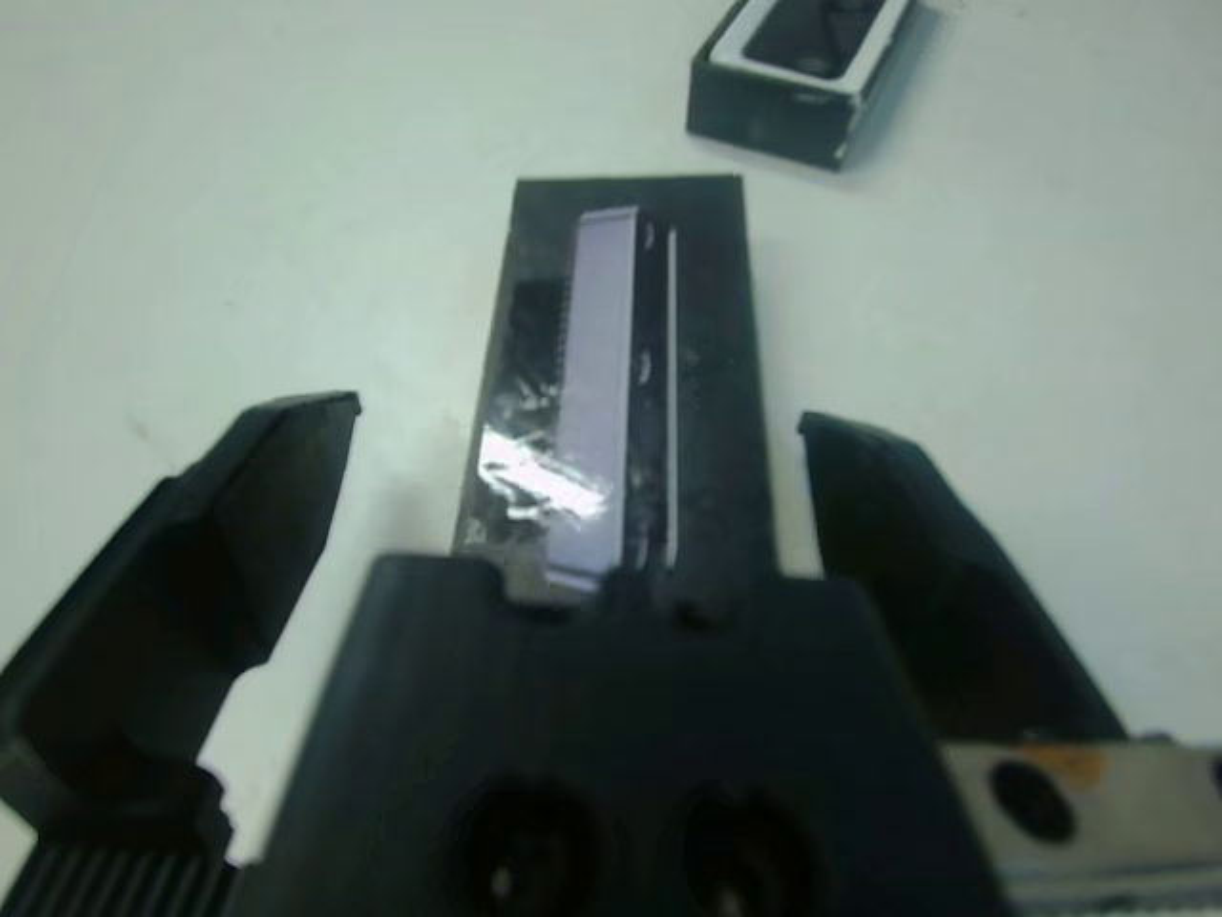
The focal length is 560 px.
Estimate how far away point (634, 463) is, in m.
0.097
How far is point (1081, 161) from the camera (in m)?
0.156
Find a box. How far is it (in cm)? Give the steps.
Location: (617, 457)
Opposite edges: (480, 396), (759, 390)
Size in the image = √((759 − 480)² + (396 − 390)²) = 279 px
Actual size ≈ 5.2 cm
Depth = focal length × actual size / size in the image = 560 × 5.2 / 279 = 10.4 cm
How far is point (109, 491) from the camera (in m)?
0.136
